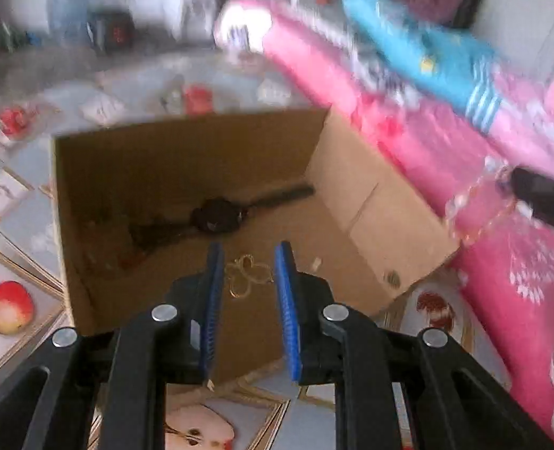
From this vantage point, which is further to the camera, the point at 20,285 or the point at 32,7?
the point at 32,7

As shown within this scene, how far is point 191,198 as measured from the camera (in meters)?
0.36

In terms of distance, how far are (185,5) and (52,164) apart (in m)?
1.90

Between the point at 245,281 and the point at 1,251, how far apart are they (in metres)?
0.26

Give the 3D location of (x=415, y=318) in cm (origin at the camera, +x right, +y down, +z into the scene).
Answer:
(16.2, 11.4, 35.0)

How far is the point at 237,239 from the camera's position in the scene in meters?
0.35

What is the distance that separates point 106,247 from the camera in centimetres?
29.3

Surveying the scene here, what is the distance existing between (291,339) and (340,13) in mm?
945

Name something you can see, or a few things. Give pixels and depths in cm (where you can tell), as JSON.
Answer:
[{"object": "thin gold chain", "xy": [246, 275]}, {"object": "bracelet", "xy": [480, 201]}, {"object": "wristwatch", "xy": [219, 214], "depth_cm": 34.9}, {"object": "pink quilt", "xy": [514, 259], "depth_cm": 41.6}]

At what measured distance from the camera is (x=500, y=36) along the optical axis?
5.929 ft

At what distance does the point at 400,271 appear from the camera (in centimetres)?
32.7

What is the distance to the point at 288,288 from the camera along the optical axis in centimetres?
10.1

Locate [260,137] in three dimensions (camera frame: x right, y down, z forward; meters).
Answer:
(-0.018, -0.095, 0.347)

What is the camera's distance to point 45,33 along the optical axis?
132.5cm

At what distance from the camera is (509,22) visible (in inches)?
66.44

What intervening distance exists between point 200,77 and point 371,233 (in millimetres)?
417

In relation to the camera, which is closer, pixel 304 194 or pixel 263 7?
pixel 304 194

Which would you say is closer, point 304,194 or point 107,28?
point 304,194
